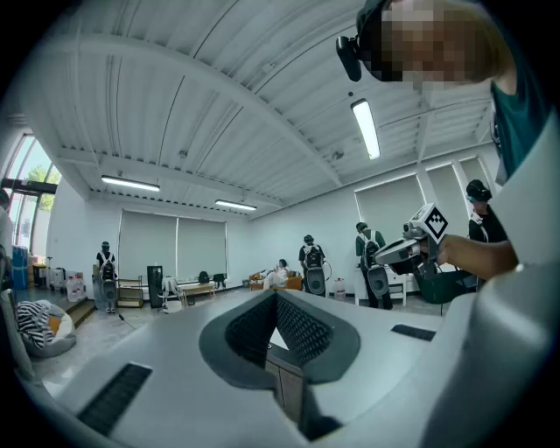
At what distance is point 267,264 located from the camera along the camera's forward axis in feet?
15.76

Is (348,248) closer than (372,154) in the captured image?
No

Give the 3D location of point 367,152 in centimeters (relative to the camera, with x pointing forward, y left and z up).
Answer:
(222.8, -183.3, 146.2)

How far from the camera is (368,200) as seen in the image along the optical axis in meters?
3.03

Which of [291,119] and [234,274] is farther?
[234,274]

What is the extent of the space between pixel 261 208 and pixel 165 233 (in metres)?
3.49

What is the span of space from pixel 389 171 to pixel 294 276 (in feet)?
13.11

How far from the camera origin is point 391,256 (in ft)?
0.79

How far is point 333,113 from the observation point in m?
1.42

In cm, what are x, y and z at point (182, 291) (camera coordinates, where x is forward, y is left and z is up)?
(290.7, 260.5, -186.9)

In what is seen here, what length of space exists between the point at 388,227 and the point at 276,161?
118.73 inches

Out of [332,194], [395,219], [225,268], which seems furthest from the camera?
[225,268]

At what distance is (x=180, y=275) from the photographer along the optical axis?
3.52 metres

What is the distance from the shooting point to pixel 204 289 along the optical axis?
3.24 meters

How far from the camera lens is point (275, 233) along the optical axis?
186.83 inches

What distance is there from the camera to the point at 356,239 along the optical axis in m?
2.26

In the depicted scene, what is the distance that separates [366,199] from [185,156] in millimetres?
4101

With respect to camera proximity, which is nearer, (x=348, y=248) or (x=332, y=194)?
(x=348, y=248)

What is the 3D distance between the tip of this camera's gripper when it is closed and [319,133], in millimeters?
2336

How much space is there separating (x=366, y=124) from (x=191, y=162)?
110.95 inches

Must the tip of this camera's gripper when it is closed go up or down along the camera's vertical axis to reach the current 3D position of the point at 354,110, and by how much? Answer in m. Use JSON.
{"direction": "up", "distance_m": 1.295}

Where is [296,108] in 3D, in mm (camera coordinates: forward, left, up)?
(1363, -232, 1478)

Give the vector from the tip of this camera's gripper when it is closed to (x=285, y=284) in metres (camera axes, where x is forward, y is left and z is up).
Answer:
(3.288, -0.201, -1.618)

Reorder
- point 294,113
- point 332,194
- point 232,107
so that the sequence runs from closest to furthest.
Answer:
point 232,107
point 294,113
point 332,194

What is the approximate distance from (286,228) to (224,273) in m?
2.91

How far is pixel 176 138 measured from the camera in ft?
4.84

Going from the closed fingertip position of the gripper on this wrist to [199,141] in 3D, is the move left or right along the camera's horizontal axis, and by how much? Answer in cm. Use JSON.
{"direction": "left", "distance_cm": 119.8}
